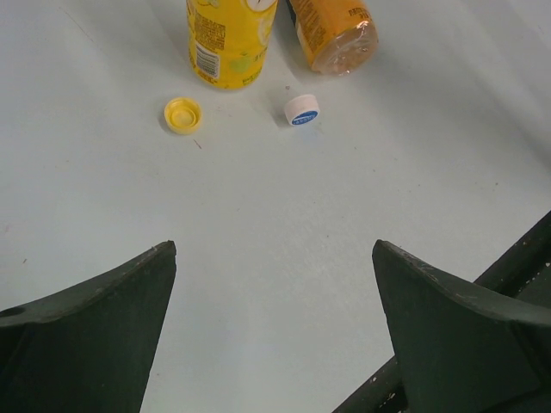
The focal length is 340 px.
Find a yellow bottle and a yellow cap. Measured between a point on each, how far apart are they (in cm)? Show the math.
Yellow bottle: pixel (230, 30), depth: about 23.9 cm
Yellow cap: pixel (182, 111), depth: about 28.8 cm
Gap in the image plane: about 6.5 cm
Depth gap = 28.8 - 23.9 = 4.9 cm
Total distance = sqrt(gap in the image plane^2 + depth gap^2) = sqrt(6.5^2 + 4.9^2) = 8.1 cm
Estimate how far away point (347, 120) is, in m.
0.33
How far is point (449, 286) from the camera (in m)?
0.09
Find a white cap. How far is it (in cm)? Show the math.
Position in the image: (303, 109)
Edges: (286, 115), (318, 104)
Span in the image = sqrt((318 - 286)^2 + (115 - 104)^2) = 34 px
Actual span: about 2.9 cm
Depth = focal length * actual span / span in the image = 340 * 2.9 / 34 = 29.0 cm
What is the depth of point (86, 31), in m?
0.29
